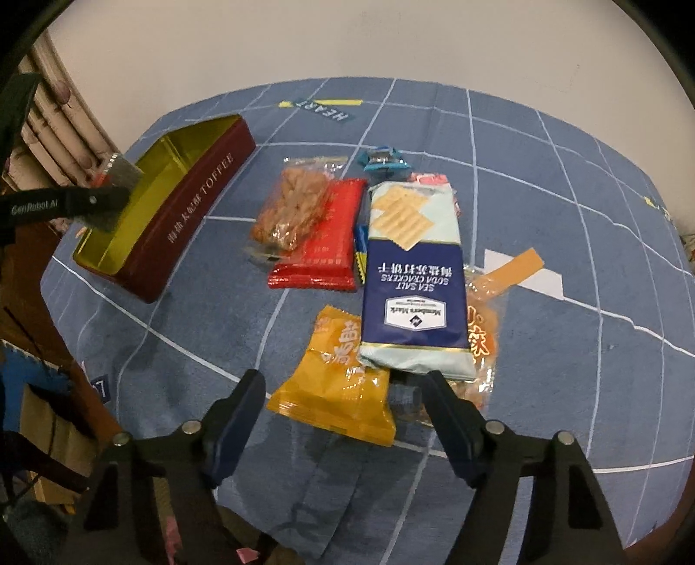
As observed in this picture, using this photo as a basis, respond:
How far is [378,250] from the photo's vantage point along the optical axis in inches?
5.60

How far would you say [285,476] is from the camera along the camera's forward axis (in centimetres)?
13.5

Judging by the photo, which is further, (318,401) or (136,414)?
(136,414)

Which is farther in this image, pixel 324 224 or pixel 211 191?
pixel 211 191

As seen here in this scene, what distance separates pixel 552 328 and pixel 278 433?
20.1 centimetres

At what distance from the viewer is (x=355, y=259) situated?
183 millimetres

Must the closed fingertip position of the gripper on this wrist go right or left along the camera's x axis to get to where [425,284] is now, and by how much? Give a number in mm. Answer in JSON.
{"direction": "right", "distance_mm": 41}

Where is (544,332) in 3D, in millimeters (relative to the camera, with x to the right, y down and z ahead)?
(143, 23, 149)

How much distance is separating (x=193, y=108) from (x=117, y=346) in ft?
1.939

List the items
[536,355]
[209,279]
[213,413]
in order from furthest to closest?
[209,279] → [536,355] → [213,413]

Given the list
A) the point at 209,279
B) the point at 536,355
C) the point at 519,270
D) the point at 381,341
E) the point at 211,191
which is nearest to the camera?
the point at 381,341

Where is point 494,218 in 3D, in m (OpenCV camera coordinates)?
(0.128, -0.069, 0.193)

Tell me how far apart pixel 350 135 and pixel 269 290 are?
20.7 centimetres

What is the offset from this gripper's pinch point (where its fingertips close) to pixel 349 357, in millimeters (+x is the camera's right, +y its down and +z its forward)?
(2, -6, 9)

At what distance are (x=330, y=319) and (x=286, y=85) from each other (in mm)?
495

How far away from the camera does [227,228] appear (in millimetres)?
228

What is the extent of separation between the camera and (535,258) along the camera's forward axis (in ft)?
0.567

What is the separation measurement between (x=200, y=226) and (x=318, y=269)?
15.2 cm

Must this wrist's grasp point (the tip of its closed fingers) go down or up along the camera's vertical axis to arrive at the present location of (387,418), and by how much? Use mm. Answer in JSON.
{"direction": "down", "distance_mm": 25}

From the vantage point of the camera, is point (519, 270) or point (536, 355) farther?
point (519, 270)

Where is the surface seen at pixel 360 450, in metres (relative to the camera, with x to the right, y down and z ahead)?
(0.010, 0.088, 0.138)

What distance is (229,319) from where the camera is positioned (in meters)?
0.186

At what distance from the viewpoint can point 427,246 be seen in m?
0.140

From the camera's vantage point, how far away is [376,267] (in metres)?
0.138

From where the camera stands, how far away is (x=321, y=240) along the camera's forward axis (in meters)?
0.187

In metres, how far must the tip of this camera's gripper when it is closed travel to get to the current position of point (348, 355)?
0.012

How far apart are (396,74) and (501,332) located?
0.453m
